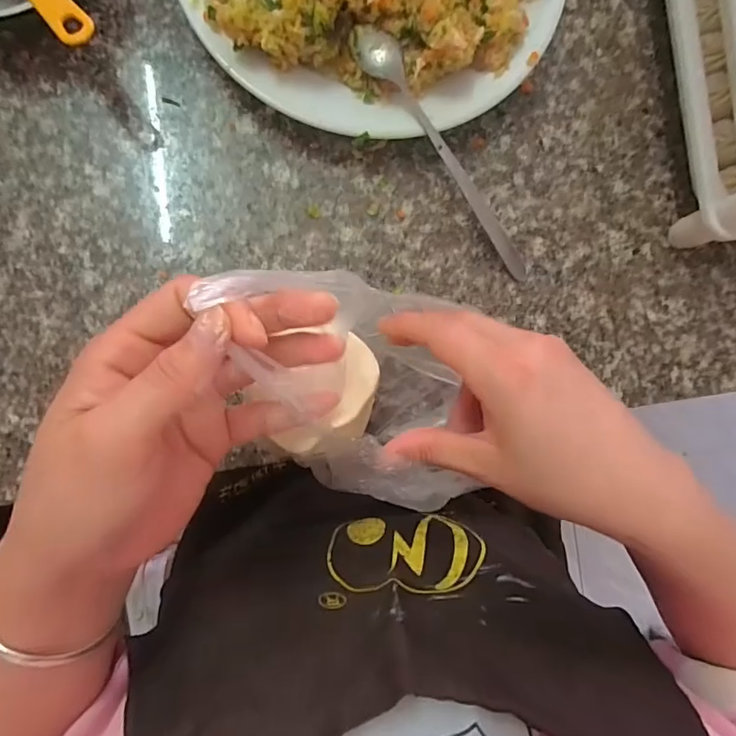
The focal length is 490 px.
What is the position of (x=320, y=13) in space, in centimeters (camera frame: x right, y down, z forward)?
(-2.6, -19.5, 26.7)

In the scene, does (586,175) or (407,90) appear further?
(586,175)

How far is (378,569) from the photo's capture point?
28.6 cm

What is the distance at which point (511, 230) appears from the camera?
32.9 centimetres

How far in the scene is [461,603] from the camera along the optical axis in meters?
0.236

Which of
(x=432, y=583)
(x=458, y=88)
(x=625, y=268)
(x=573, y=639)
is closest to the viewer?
(x=573, y=639)

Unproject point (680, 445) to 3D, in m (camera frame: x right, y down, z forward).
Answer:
(0.707, 0.176, 1.097)

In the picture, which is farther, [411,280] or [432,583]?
[411,280]

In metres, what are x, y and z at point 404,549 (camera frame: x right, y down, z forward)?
(0.023, 0.112, 0.299)

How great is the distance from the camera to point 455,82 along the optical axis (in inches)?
12.07

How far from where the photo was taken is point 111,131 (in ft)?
0.995

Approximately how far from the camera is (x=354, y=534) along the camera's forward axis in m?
0.316

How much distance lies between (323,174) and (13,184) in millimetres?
189

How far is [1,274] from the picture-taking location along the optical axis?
29.4 centimetres

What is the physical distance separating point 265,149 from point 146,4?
0.118m

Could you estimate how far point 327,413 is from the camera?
0.206 meters

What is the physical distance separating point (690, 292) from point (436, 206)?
0.622 feet

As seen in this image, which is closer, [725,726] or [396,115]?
[725,726]

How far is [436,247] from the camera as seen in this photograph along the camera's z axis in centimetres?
32.3

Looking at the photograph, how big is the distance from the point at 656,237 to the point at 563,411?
8.62 inches

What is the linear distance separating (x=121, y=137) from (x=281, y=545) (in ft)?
0.932

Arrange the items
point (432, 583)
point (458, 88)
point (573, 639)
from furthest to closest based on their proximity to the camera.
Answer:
point (458, 88) → point (432, 583) → point (573, 639)

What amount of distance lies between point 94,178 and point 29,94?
0.064 metres
